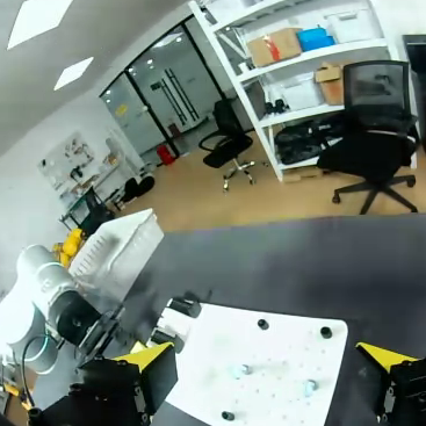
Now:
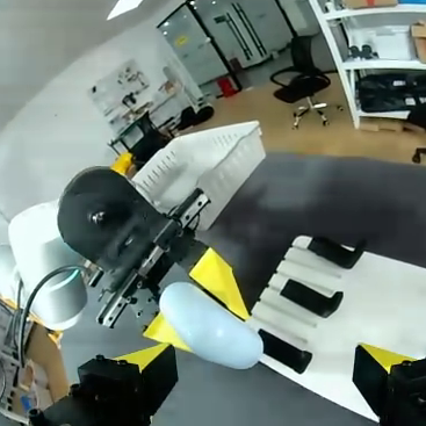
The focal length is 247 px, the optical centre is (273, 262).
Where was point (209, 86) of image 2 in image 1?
[149, 155]
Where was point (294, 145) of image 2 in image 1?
[224, 208]
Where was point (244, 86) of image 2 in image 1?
[181, 152]
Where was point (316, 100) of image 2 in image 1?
[243, 160]
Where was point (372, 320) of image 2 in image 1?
[206, 355]
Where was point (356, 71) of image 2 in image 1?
[273, 126]
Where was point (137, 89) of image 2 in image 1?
[83, 162]
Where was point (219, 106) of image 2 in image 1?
[159, 175]
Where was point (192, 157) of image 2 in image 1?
[117, 240]
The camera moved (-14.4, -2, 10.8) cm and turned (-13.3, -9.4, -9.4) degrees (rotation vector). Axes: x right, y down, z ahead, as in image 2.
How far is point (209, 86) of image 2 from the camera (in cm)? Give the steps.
In image 1: (149, 155)
Lens distortion: too large to triangulate
Depth by eye ≈ 386.5 cm
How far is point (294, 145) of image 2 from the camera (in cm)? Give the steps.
In image 1: (224, 208)
Lens distortion: too large to triangulate
Depth by eye ≈ 190.4 cm
